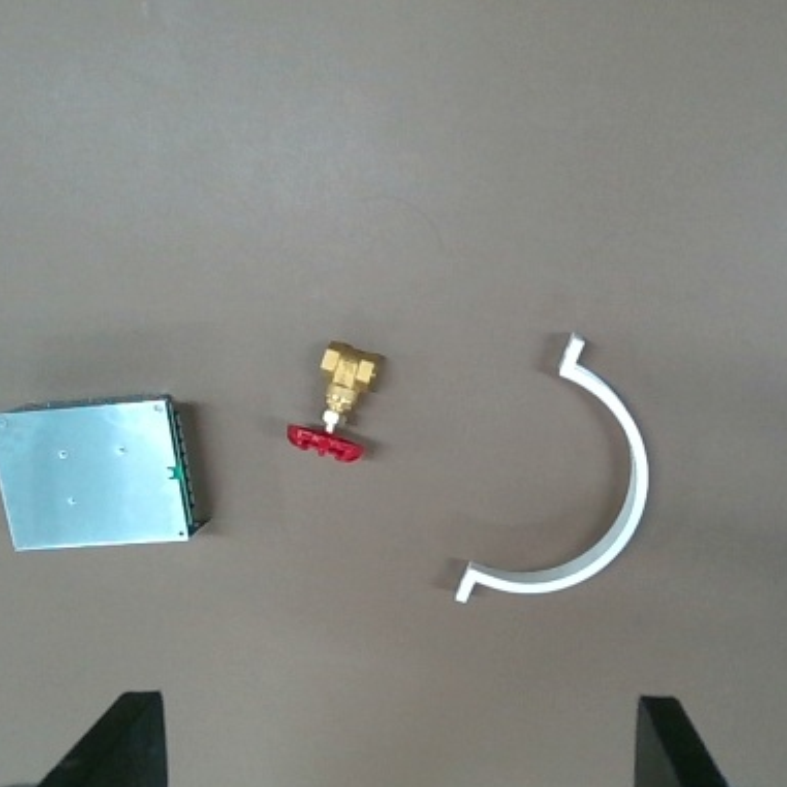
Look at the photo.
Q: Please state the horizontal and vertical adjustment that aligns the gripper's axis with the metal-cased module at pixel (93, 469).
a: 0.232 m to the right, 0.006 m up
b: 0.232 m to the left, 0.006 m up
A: b: 0.232 m to the left, 0.006 m up
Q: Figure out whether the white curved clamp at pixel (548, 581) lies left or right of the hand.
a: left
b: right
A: b: right
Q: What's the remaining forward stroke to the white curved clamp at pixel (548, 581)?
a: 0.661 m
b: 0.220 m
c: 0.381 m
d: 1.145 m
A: c: 0.381 m
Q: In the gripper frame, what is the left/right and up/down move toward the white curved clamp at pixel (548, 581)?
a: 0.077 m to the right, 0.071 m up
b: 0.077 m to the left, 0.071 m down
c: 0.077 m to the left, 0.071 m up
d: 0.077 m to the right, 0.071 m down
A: d: 0.077 m to the right, 0.071 m down
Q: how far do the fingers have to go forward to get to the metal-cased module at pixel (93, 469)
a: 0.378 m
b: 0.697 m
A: a: 0.378 m
